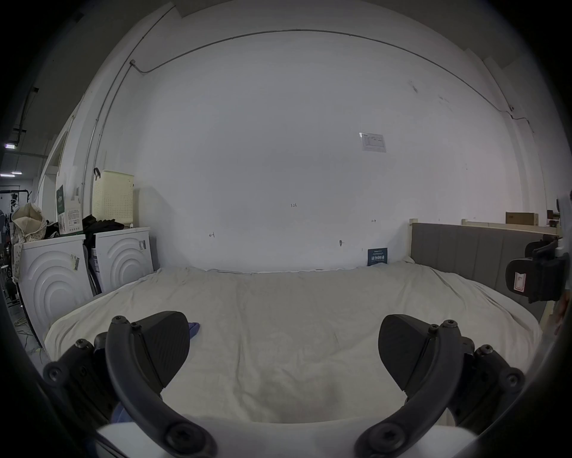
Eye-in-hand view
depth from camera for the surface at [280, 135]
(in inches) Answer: approximately 46.5 in
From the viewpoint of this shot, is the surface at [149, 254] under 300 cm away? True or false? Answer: true
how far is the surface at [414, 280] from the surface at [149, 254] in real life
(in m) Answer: approximately 1.909 m
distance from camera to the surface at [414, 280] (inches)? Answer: approximately 28.1 in
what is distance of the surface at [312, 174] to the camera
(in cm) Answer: approximately 119.1 cm
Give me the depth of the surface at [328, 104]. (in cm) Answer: approximately 114.2 cm
